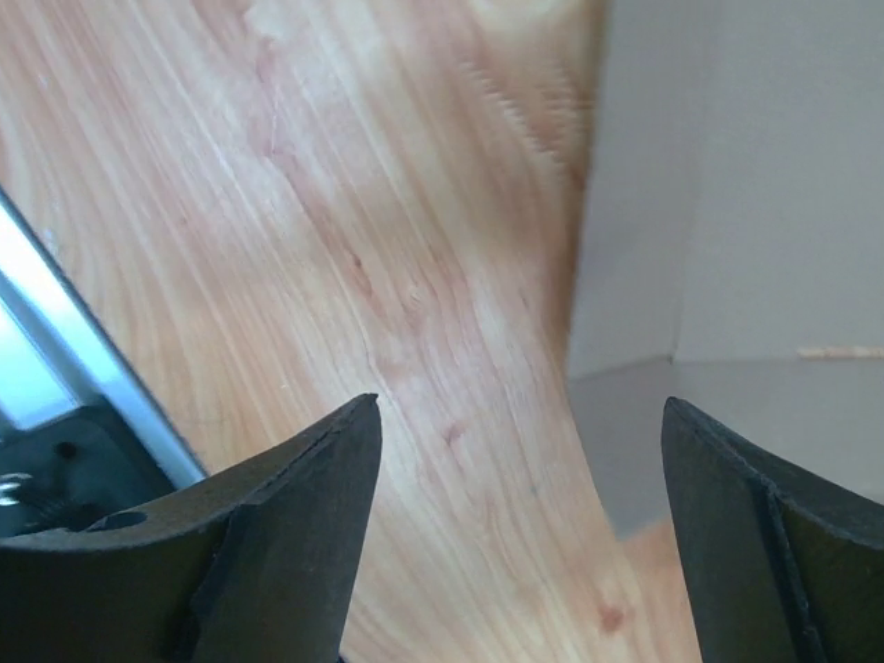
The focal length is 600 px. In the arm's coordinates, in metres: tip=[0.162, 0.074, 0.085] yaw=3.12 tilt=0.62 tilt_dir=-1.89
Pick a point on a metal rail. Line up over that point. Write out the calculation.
Metal rail: pixel (13, 318)
Where the gripper would land: (477, 319)
Error right in the image ~ -0.151 m
Error up in the image ~ 0.008 m
Image right, in the arm's axes = (cos(yaw), sin(yaw)) = (cos(3.12), sin(3.12)) = (-1.000, 0.022)
Image up, in the arm's axes = (-sin(yaw), cos(yaw)) = (-0.022, -1.000)
Move = error right * image right + error up * image up = -0.151 * (-1.000, 0.022) + 0.008 * (-0.022, -1.000) = (0.151, -0.011) m
New position = tip + move = (0.162, 0.074) + (0.151, -0.011) = (0.313, 0.063) m
Distance to move = sqrt(0.151**2 + (-0.011)**2) = 0.151 m
Lined up to begin with (within 0.02 m)? 0.151 >= 0.02, so no
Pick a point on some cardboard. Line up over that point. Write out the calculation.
Cardboard: pixel (826, 276)
Where the gripper would land: (477, 319)
Error right in the image ~ 0.148 m
Error up in the image ~ 0.013 m
Image right, in the arm's axes = (cos(yaw), sin(yaw)) = (cos(3.12), sin(3.12)) = (-1.000, 0.022)
Image up, in the arm's axes = (-sin(yaw), cos(yaw)) = (-0.022, -1.000)
Move = error right * image right + error up * image up = 0.148 * (-1.000, 0.022) + 0.013 * (-0.022, -1.000) = (-0.148, -0.010) m
New position = tip + move = (0.162, 0.074) + (-0.148, -0.010) = (0.014, 0.064) m
Distance to move = sqrt((-0.148)**2 + (-0.010)**2) = 0.148 m
Lined up to begin with (within 0.02 m)? 0.148 >= 0.02, so no
